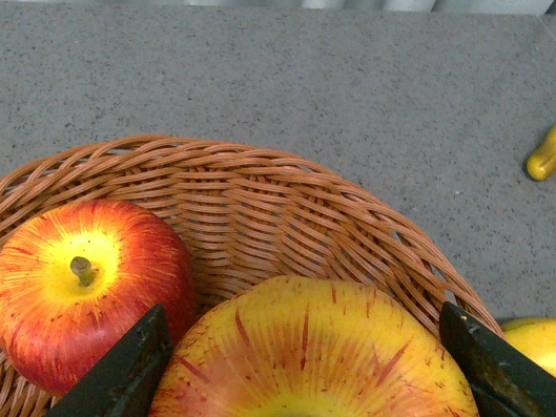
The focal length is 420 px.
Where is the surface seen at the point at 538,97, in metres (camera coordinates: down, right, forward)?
(-0.091, 0.213, 0.353)

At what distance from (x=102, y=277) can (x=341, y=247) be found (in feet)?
0.336

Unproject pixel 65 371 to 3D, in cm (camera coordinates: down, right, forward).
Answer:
(4.9, -6.3, 12.0)

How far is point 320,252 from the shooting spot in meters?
0.190

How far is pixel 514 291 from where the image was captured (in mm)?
246

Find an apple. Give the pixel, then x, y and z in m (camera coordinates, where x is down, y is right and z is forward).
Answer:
(309, 383), at (0.031, 0.005, 0.072)

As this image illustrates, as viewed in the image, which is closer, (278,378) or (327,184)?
(278,378)

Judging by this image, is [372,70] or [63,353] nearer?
[63,353]

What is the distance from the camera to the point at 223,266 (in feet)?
0.663

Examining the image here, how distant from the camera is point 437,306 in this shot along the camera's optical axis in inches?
6.29

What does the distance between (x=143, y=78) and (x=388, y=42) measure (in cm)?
21.0

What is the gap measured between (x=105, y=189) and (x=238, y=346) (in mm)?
126

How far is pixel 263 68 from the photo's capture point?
0.327m

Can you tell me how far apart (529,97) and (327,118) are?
0.582 ft

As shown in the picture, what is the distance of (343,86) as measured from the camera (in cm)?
32.8

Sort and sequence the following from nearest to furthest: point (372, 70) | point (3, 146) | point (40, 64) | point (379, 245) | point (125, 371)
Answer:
point (125, 371), point (379, 245), point (3, 146), point (40, 64), point (372, 70)

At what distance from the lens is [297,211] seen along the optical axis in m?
0.186

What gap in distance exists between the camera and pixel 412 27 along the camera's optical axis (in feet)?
1.272
